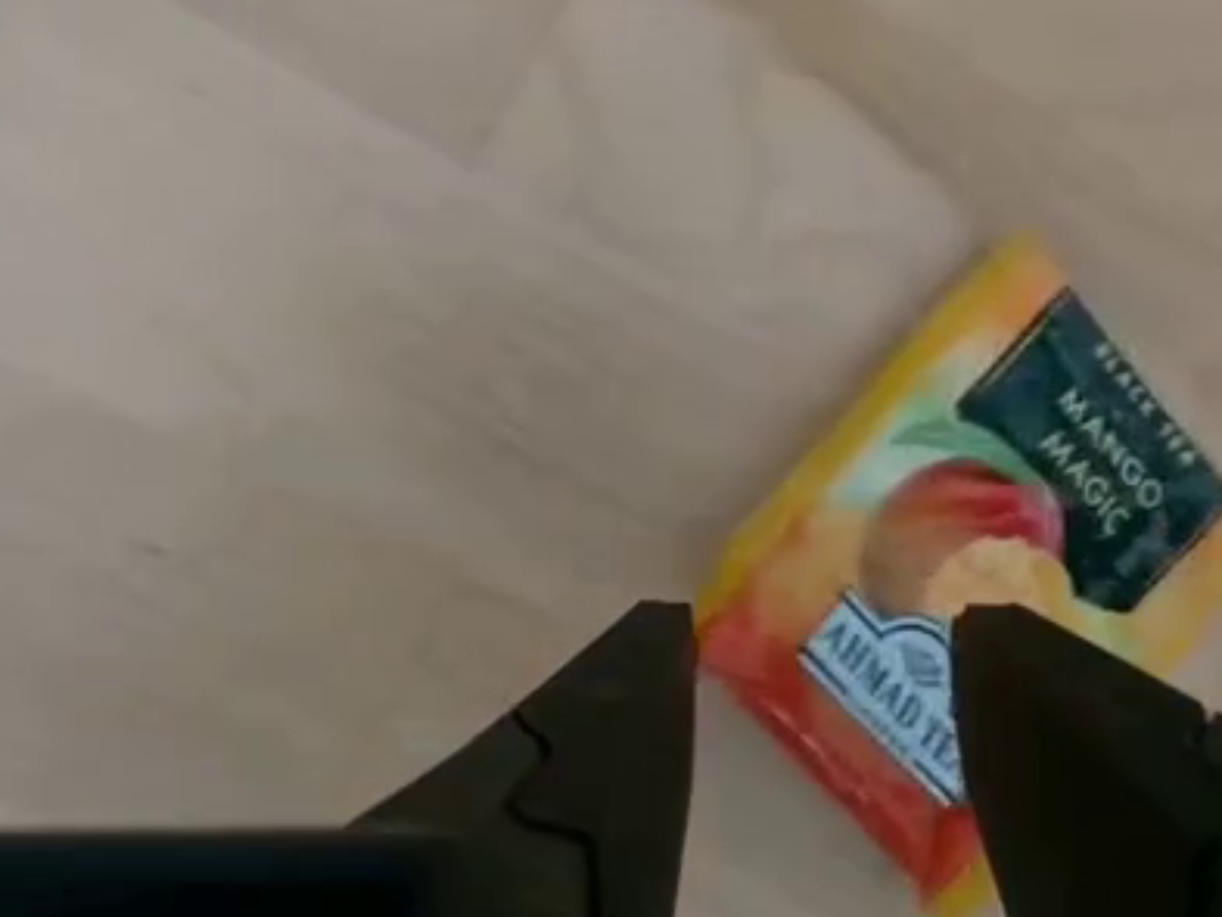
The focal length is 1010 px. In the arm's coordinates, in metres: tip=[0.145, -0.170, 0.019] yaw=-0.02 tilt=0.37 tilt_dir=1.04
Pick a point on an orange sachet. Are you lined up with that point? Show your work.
Orange sachet: at (990, 564)
Spot straight below the gripper: (778, 593)
Error right in the picture ≈ 0.028 m
Error up in the picture ≈ 0.004 m
Picture right, in the arm's axes = (cos(yaw), sin(yaw)) = (cos(-0.02), sin(-0.02)) = (1.000, -0.020)
Picture up, in the arm's axes = (-sin(yaw), cos(yaw)) = (0.020, 1.000)
Move = error right × picture right + error up × picture up = 0.028 × (1.000, -0.020) + 0.004 × (0.020, 1.000) = (0.028, 0.003) m
Goal = tip + move = (0.145, -0.170) + (0.028, 0.003) = (0.173, -0.167) m
Length of the move = √(0.028² + 0.003²) = 0.028 m
Lined up (within 0.02 m)? 0.028 ≥ 0.02, so no
